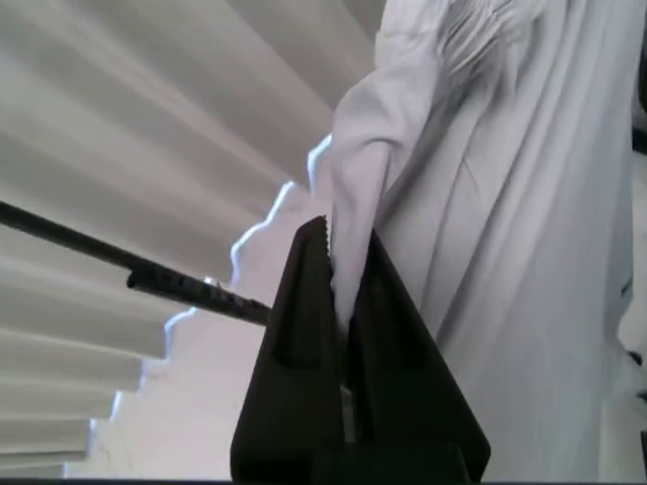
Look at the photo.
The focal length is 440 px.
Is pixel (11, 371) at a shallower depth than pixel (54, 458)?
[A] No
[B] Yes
B
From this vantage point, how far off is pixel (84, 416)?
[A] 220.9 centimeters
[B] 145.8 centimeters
B
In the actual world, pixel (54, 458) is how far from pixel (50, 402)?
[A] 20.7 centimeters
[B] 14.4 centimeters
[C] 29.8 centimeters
C
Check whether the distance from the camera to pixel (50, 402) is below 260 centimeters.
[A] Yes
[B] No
A
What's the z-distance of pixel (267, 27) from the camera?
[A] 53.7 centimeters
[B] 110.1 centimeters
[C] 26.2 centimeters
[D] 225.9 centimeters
B
